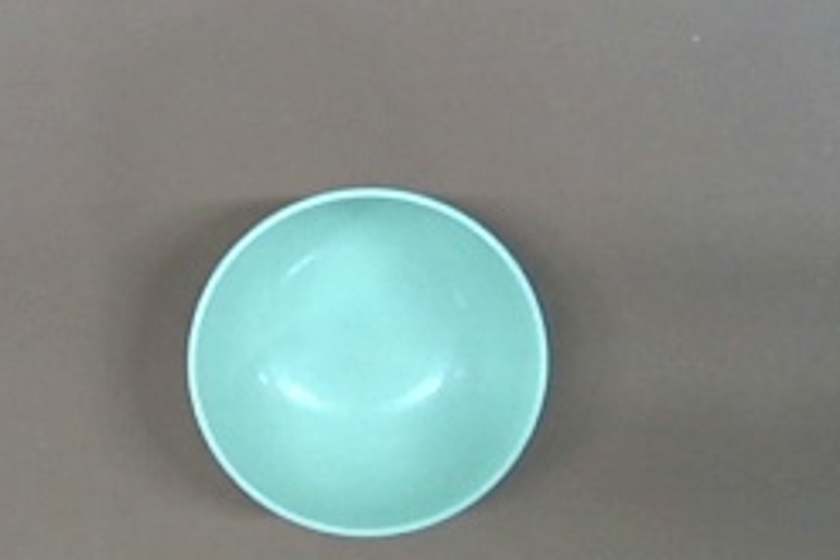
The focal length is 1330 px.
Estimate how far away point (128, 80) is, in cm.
53.9
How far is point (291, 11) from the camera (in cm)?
53.4
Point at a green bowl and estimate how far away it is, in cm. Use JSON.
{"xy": [367, 336], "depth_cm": 54.8}
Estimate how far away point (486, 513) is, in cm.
56.0
